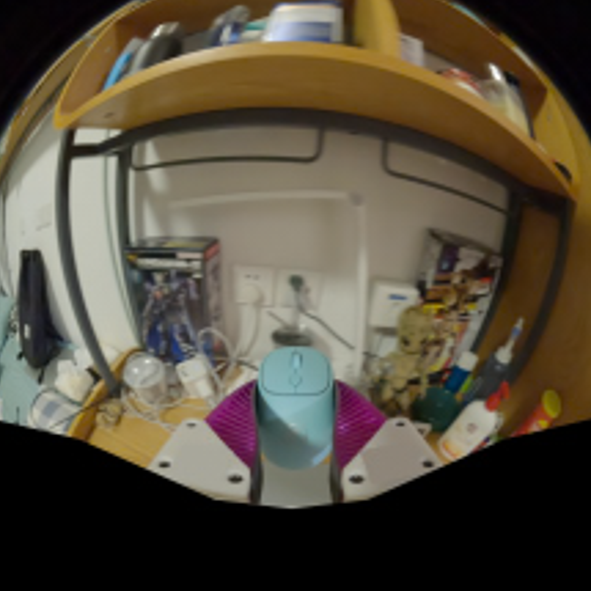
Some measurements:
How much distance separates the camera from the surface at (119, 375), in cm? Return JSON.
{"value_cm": 43.9}
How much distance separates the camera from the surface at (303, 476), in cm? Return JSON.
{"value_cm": 32.1}
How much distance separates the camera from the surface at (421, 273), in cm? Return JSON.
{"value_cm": 44.1}
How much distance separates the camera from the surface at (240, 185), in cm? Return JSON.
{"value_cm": 40.9}
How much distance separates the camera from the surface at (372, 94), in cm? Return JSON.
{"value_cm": 17.0}
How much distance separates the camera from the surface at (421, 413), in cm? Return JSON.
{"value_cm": 40.6}
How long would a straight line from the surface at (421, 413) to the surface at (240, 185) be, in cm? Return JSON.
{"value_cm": 58.3}
